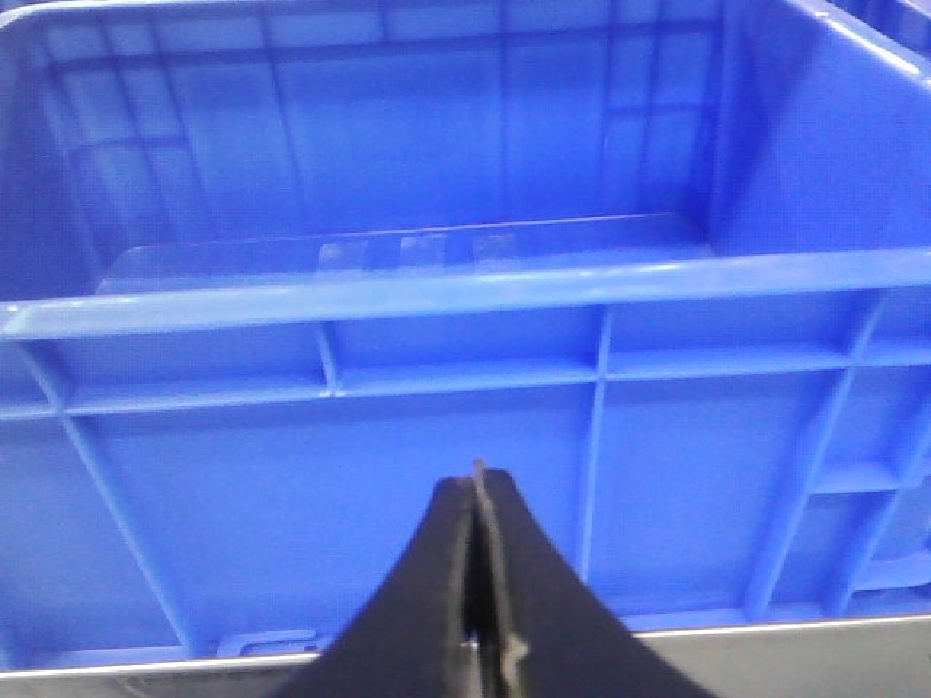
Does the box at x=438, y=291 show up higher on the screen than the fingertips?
yes
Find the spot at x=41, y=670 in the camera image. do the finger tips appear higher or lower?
higher
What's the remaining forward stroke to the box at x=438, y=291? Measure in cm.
5.7cm
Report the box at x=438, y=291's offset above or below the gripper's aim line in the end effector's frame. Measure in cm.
2.3cm up
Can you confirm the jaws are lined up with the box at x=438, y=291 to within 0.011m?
no
